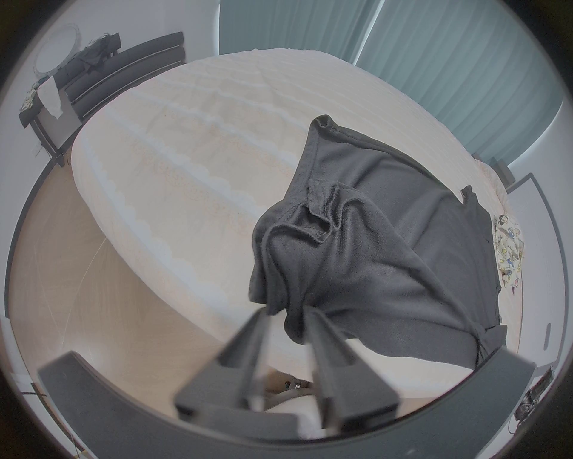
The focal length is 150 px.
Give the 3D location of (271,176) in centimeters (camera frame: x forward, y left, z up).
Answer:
(15.1, 1.4, 5.3)

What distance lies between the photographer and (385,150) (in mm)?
204

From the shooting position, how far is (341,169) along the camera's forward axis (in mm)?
169

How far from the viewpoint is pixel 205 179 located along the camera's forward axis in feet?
0.445

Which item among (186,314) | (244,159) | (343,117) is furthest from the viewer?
(343,117)

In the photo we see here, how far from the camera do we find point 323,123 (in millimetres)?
182

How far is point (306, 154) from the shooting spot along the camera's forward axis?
0.562ft

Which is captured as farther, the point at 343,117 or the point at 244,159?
the point at 343,117

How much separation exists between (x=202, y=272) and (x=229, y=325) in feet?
0.146

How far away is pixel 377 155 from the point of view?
19.4cm

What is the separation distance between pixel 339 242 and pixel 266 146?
0.437ft

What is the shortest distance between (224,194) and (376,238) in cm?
13.7

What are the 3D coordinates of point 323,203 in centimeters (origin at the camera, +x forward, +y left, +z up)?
(12.8, -3.2, 2.2)

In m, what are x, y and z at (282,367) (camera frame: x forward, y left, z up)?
(0.099, 0.002, -0.111)

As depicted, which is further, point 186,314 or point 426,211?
point 426,211

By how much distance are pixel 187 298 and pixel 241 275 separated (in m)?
0.048

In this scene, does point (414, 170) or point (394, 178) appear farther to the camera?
point (414, 170)

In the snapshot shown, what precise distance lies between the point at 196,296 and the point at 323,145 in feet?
0.700

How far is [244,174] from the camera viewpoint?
14.6 centimetres

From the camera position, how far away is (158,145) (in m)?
0.141

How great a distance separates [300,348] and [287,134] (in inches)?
9.01

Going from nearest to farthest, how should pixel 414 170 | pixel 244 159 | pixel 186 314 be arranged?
1. pixel 186 314
2. pixel 244 159
3. pixel 414 170

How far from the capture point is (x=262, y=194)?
0.460 feet
